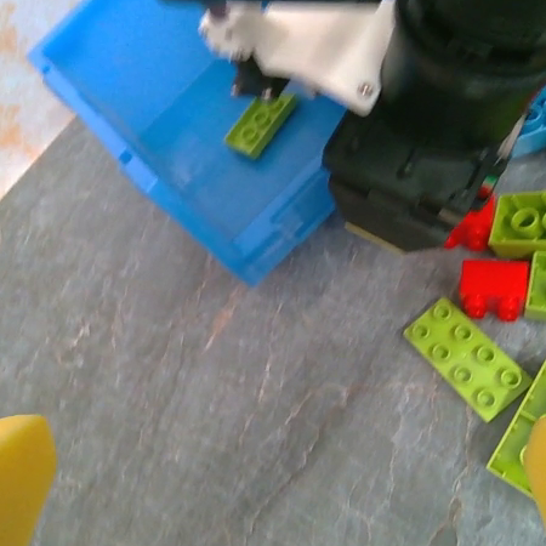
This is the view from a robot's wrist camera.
Question: Would choosing the long green brick seen at [257, 126] be an error if the request was for whichever of the long green brick seen at [257, 126] and the green lego seen at [484, 375] is further right in the image?
Answer: Yes

Question: If a laser pointer's dot moved from the green lego seen at [484, 375] to the long green brick seen at [257, 126] on a screen displaying this picture, would it travel right or left?
Answer: Left

Question: First claim: the green lego seen at [484, 375] is closer to the camera than the long green brick seen at [257, 126]. Second claim: the long green brick seen at [257, 126] is closer to the camera than the green lego seen at [484, 375]. Which should be rejected, the first claim or the second claim?
Answer: The second claim

